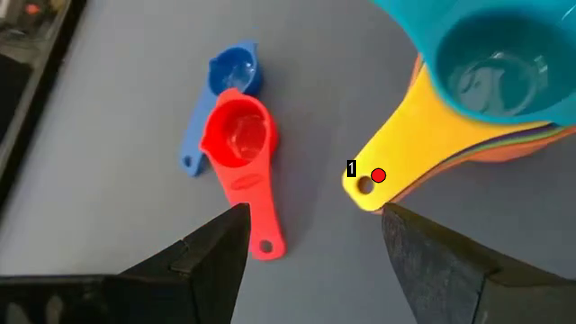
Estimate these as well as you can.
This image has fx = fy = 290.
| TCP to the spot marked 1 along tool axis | 4.8cm |
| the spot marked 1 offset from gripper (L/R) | 3.7cm to the right |
